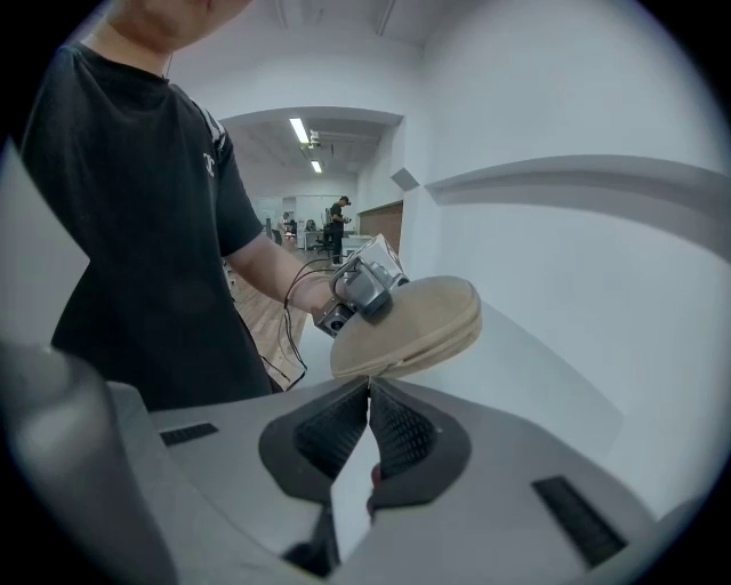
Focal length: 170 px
measured depth of pixel [339, 149] (m): 3.56
pixel [452, 175] camera distance (m): 0.92
3D distance between pixel [352, 138] and pixel [316, 167] (m): 1.83
camera depth of pixel [291, 190] (m): 4.40
